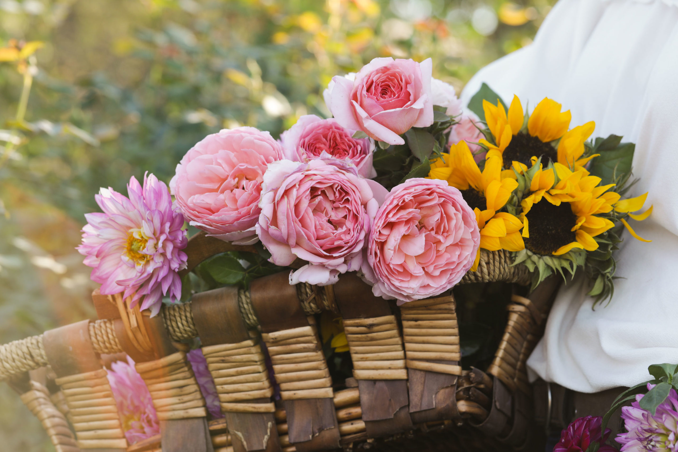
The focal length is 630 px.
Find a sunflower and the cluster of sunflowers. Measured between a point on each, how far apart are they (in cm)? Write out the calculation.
Sunflower: at (570, 210), depth ≈ 56.6 cm
Cluster of sunflowers: at (542, 194), depth ≈ 55.1 cm
Gap across the image ≈ 3.3 cm
Depth gap = 56.6 − 55.1 = 1.5 cm
Total distance = √(gap across the image² + depth gap²) = √(3.3² + 1.5²) = 3.6 cm
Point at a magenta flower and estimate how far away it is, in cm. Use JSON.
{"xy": [135, 243], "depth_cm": 55.3}
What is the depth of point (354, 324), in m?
0.552
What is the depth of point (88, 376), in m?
0.564
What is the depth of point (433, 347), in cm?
55.3
